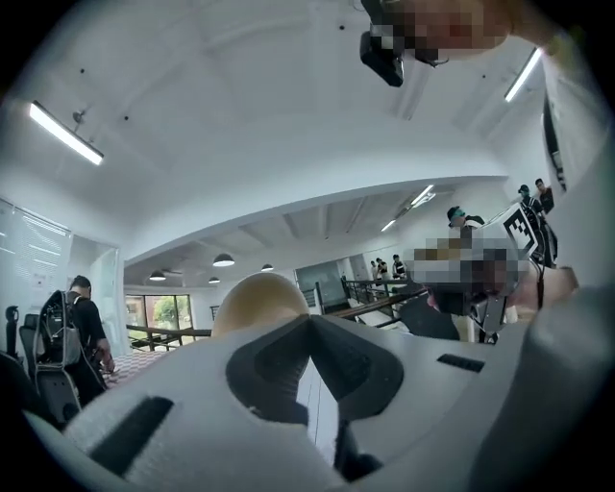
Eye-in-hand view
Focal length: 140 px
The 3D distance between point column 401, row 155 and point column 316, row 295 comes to 5.56 meters.
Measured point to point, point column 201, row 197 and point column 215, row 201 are 0.29 meters apart.
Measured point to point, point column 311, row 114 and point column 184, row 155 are 2.14 meters apart.
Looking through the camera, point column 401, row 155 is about 1.48 meters away.
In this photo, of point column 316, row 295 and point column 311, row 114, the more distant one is point column 316, row 295.
